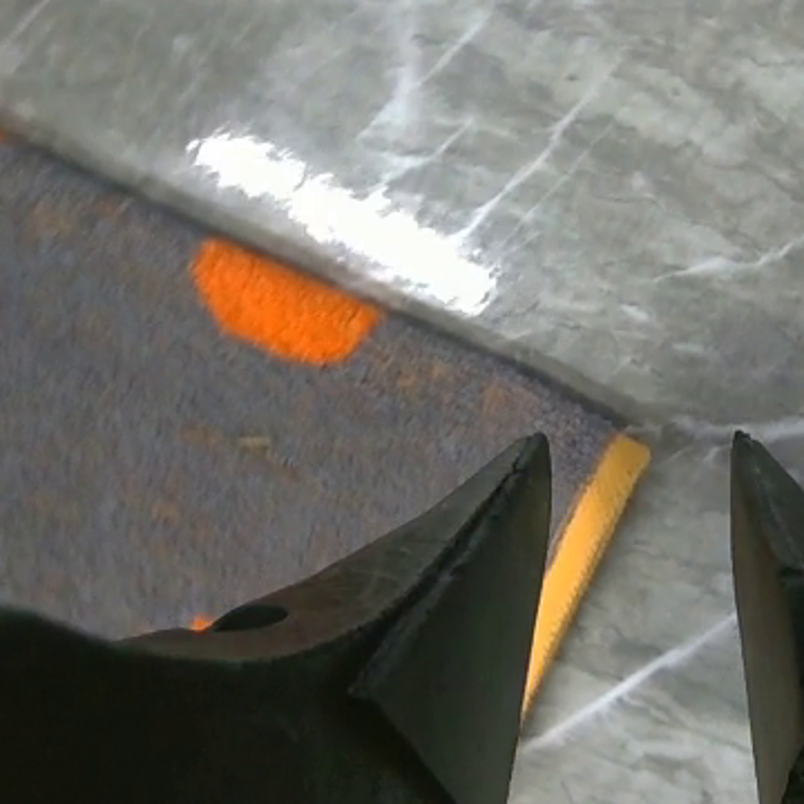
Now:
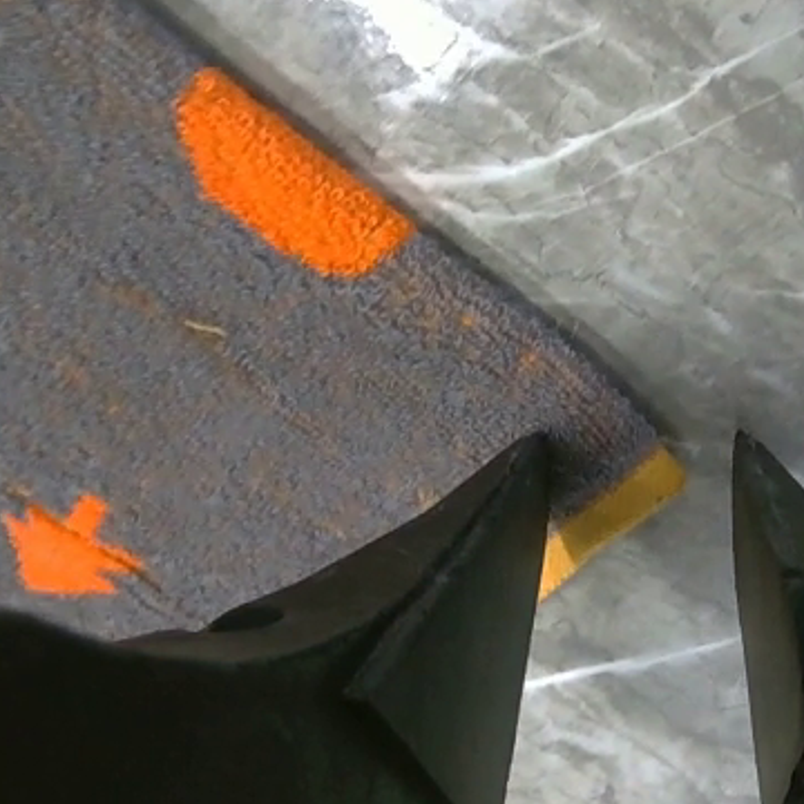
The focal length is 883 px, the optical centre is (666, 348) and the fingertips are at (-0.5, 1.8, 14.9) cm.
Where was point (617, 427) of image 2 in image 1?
[577, 426]
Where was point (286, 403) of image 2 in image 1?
[329, 486]
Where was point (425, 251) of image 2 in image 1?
[393, 326]
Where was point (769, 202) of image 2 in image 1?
[638, 205]
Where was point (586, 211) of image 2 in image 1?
[508, 259]
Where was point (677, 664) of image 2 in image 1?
[717, 640]
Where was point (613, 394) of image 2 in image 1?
[566, 403]
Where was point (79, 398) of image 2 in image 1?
[174, 532]
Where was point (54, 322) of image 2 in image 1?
[145, 472]
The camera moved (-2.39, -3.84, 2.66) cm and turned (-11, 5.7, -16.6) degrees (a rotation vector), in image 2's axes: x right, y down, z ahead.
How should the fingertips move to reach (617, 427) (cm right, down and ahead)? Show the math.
Match in image 1: (577, 426)
Lens distortion: small
Without the rotation = (577, 426) rotated by (11, -5.7, 16.6) degrees = (493, 216)
Parallax in y = 216 - 427 = -211 px
Pixels from centre = 216 - 348 = -132 px
Depth = (focal length · move down - pixels from centre · move ahead) / parallax = (883 · (-3.84) - (-132) · 2.66) / (-211) = (-3390.72 - (-351.12)) / (-211) = -3039.6 / (-211) = 14.4 cm
Right of the camera = (x - centre x) · depth / focal length = (617 - 666) · 14.4 / 883 = -0.8 cm
Down from the camera = (y - centre y) · depth / focal length = (427 - 348) · 14.4 / 883 = 1.3 cm
Offset = (right, down, depth) - fingertips = (-0.8, 1.3, 14.4) - (-0.5, 1.8, 14.9) = (-0.3, -0.5, -0.5) cm
Would the fingertips close on that exact spot? yes
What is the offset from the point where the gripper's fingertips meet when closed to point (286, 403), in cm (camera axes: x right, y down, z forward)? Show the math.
Match in image 1: (329, 486)
Lens distortion: small
Without the rotation = (329, 486) rotated by (11, -5.7, 16.6) degrees = (223, 201)
Parallax in y = 201 - 403 = -202 px
Pixels from centre = 201 - 348 = -147 px
Depth = (focal length · move down - pixels from centre · move ahead) / parallax = (883 · (-3.84) - (-147) · 2.66) / (-202) = (-3390.72 - (-391.02)) / (-202) = -2999.7 / (-202) = 14.8 cm
Right of the camera = (x - centre x) · depth / focal length = (286 - 666) · 14.8 / 883 = -6.4 cm
Down from the camera = (y - centre y) · depth / focal length = (403 - 348) · 14.8 / 883 = 0.9 cm
Offset = (right, down, depth) - fingertips = (-6.4, 0.9, 14.8) - (-0.5, 1.8, 14.9) = (-5.9, -0.9, -0.1) cm
Would the fingertips close on that exact spot? no
